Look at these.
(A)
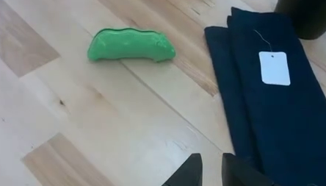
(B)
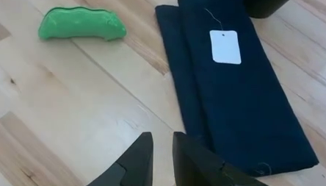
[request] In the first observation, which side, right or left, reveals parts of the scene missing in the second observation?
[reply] left
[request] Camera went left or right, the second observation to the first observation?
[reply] left
